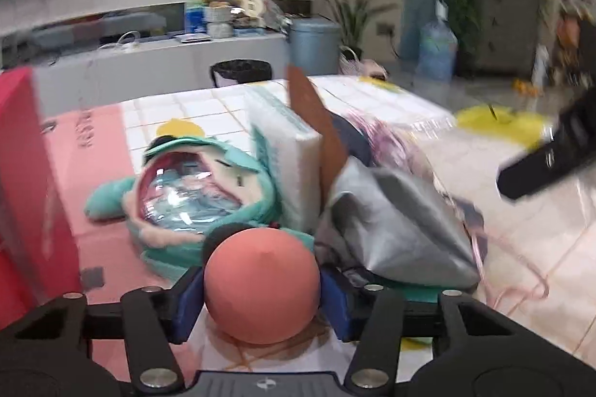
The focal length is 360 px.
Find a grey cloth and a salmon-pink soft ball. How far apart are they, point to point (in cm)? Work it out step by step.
Grey cloth: at (399, 223), depth: about 13.6 cm
Salmon-pink soft ball: at (262, 290), depth: about 12.0 cm
Offset in the image plane: about 5.8 cm
Depth offset = 13.6 - 12.0 = 1.6 cm
Total distance = sqrt(offset in the image plane^2 + depth offset^2) = sqrt(5.8^2 + 1.6^2) = 6.0 cm
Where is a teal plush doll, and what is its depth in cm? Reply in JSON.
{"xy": [206, 194], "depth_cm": 21.4}
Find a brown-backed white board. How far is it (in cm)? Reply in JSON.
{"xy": [298, 151], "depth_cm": 17.5}
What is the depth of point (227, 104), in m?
0.413
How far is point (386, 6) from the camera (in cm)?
207.8
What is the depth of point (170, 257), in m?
0.180
